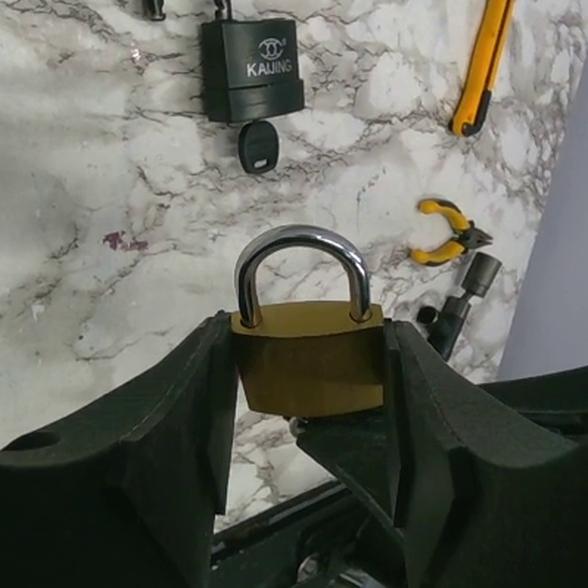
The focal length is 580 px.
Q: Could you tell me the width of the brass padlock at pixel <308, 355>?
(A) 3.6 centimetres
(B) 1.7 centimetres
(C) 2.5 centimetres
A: A
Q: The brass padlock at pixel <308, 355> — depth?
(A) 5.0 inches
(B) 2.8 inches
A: A
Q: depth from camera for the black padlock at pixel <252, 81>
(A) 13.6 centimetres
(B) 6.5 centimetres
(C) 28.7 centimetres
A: C
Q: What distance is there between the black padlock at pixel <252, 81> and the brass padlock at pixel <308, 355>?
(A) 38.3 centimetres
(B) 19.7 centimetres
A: B
